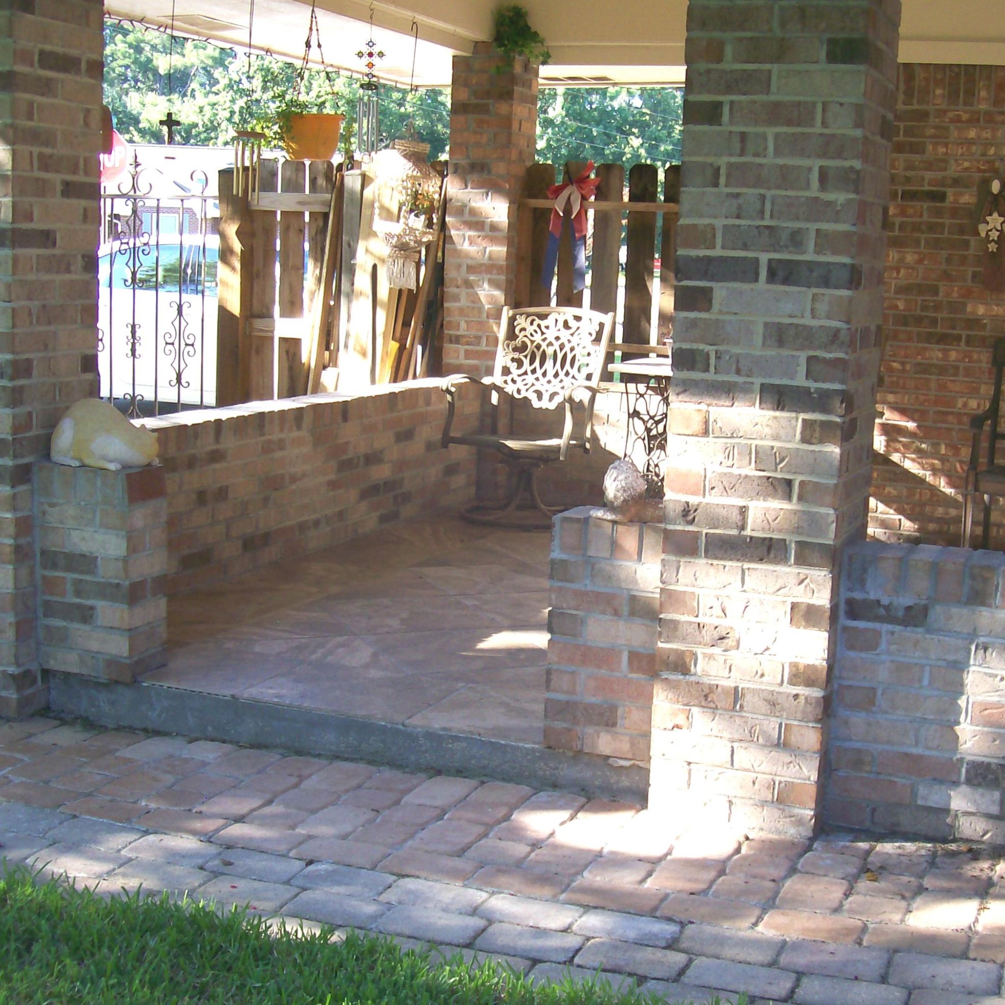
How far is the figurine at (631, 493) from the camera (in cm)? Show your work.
Opposite edges: (616, 459), (638, 521)
Physical span ~ 15.3 cm
Span in the image = sqrt((638 - 616)**2 + (521 - 459)**2) = 66 px
Focal length ~ 1580 px
Distance from the camera = focal length * physical span / span in the image = 1580 * 15.3 / 66 = 366.3 cm
